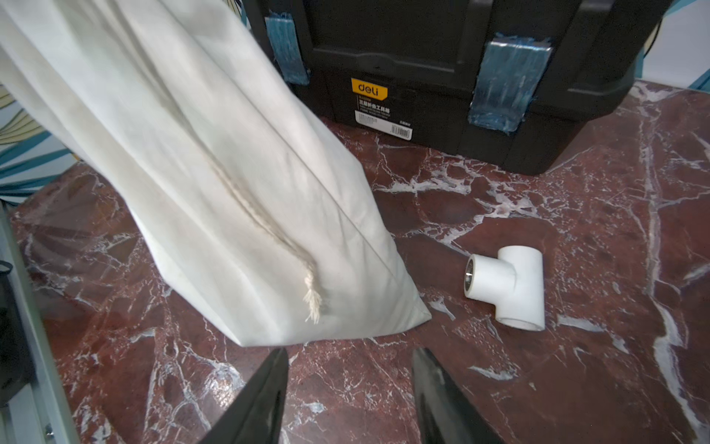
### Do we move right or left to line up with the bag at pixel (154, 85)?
left

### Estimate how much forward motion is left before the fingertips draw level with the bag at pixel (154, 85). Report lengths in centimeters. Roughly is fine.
4

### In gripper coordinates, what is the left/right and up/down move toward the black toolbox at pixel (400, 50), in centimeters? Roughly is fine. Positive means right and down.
(5, -12)

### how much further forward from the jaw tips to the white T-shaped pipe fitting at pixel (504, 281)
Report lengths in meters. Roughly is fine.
0.11

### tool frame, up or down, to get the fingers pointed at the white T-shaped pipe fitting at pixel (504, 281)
down

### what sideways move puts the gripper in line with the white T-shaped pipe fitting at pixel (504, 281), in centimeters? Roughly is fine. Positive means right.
13

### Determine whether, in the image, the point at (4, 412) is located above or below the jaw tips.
below

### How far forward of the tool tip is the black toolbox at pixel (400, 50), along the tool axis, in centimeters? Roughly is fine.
23

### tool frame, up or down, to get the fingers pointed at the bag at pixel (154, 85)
up

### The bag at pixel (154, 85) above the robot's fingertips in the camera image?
yes

